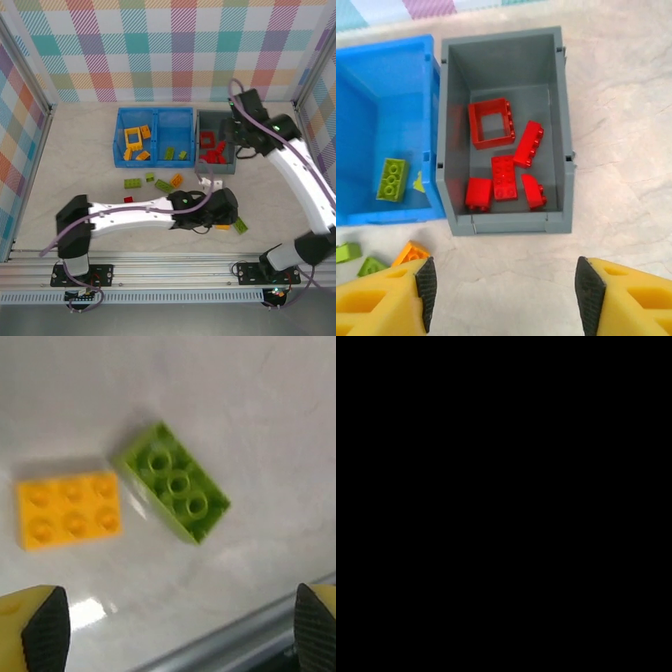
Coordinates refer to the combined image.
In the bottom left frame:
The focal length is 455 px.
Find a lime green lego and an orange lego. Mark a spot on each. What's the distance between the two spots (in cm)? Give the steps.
Lime green lego: pixel (173, 479), depth ≈ 24.5 cm
Orange lego: pixel (69, 512), depth ≈ 21.4 cm
Difference across the image ≈ 5.0 cm
Depth difference = 24.5 − 21.4 = 3.1 cm
Distance = √(difference across the image² + depth difference²) = √(5.0² + 3.1²) = 5.9 cm
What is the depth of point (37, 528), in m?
0.207
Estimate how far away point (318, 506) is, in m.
0.316
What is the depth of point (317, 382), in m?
0.323
